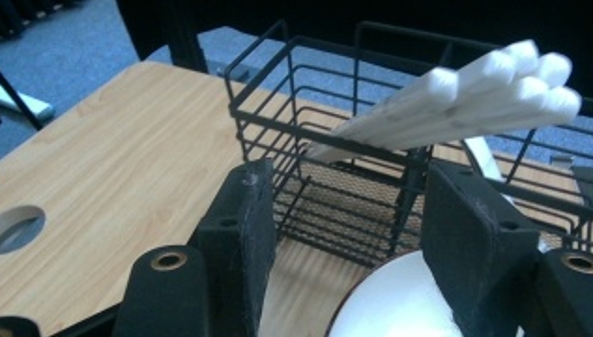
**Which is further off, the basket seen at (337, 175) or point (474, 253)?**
The basket seen at (337, 175).

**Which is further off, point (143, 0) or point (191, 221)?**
Point (143, 0).

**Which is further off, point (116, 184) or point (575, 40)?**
Point (575, 40).

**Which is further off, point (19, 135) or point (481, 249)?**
Point (19, 135).

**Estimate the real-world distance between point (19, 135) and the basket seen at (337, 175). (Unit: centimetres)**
143 centimeters.

